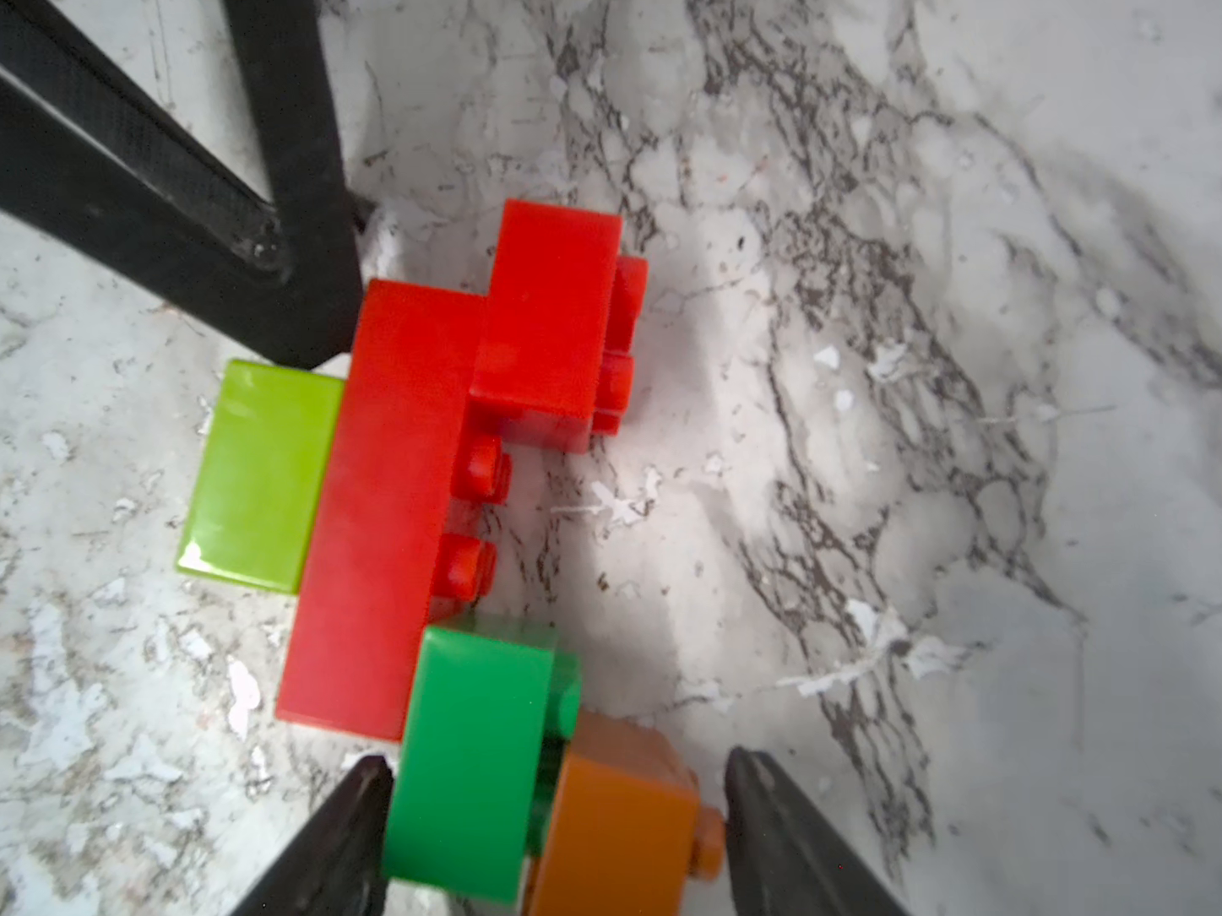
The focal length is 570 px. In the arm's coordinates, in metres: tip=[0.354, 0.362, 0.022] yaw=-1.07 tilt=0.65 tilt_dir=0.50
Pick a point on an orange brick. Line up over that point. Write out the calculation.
Orange brick: pixel (637, 836)
Going straight down, the gripper lands at: (551, 792)
Gap right in the image ≈ 0.011 m
Gap up in the image ≈ 0.003 m
Image right, in the arm's axes = (cos(yaw), sin(yaw)) = (cos(-1.07), sin(-1.07)) = (0.480, -0.877)
Image up, in the arm's axes = (-sin(yaw), cos(yaw)) = (0.877, 0.480)
Move = gap right × image right + gap up × image up = 0.011 × (0.480, -0.877) + 0.003 × (0.877, 0.480) = (0.008, -0.008) m
Target = tip + move = (0.354, 0.362) + (0.008, -0.008) = (0.362, 0.354) m
Length of the move = √(0.008² + (-0.008)²) = 0.011 m
Lined up already (within 0.02 m)? 0.011 < 0.02, so yes
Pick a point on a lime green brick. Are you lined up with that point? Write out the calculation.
Lime green brick: pixel (248, 529)
Going straight down, the gripper lands at: (551, 792)
Gap right in the image ≈ -0.047 m
Gap up in the image ≈ 0.039 m
Image right, in the arm's axes = (cos(yaw), sin(yaw)) = (cos(-1.07), sin(-1.07)) = (0.480, -0.877)
Image up, in the arm's axes = (-sin(yaw), cos(yaw)) = (0.877, 0.480)
Move = gap right × image right + gap up × image up = -0.047 × (0.480, -0.877) + 0.039 × (0.877, 0.480) = (0.012, 0.060) m
Target = tip + move = (0.354, 0.362) + (0.012, 0.060) = (0.366, 0.422) m
Length of the move = √(0.012² + 0.060²) = 0.061 m
Lined up (within 0.02 m)? 0.061 ≥ 0.02, so no
